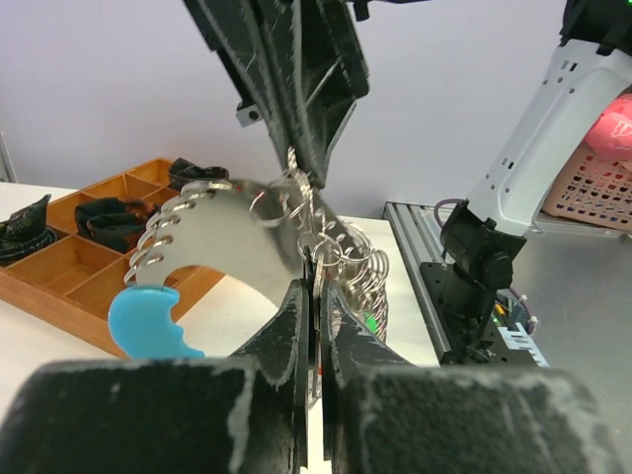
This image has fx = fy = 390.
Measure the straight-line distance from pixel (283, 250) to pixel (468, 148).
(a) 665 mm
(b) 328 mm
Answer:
(a) 665 mm
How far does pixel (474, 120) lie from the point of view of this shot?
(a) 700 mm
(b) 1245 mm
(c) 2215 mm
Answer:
(a) 700 mm
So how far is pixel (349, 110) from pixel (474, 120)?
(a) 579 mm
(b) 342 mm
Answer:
(a) 579 mm
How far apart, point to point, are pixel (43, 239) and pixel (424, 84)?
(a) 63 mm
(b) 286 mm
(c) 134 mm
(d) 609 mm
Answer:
(d) 609 mm
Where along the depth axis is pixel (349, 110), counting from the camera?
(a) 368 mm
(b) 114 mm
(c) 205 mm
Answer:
(c) 205 mm
